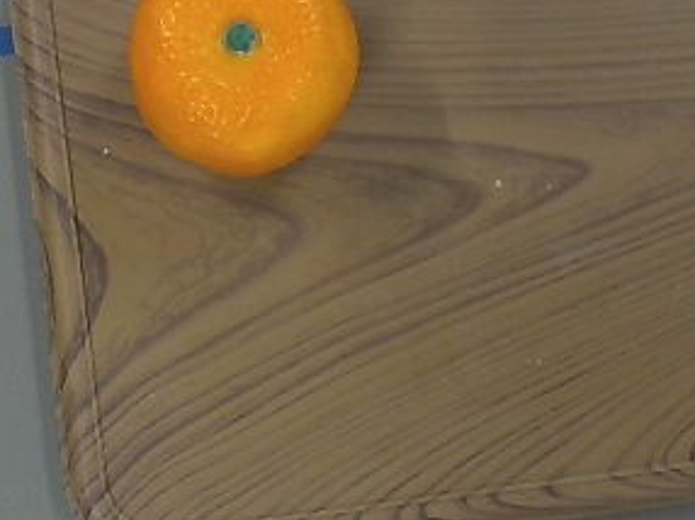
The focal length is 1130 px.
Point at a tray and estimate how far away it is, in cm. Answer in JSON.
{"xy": [618, 246], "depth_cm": 37.5}
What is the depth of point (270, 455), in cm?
36.8
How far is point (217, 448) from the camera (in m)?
0.368
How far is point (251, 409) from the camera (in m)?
0.369
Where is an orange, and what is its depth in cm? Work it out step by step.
Location: (246, 52)
Edges: (138, 108), (347, 4)
Size in the image = √((347 - 138)² + (108 - 4)²) = 233 px
Physical size ≈ 7.0 cm
Depth = focal length × physical size / size in the image = 1130 × 7.0 / 233 = 33.9 cm
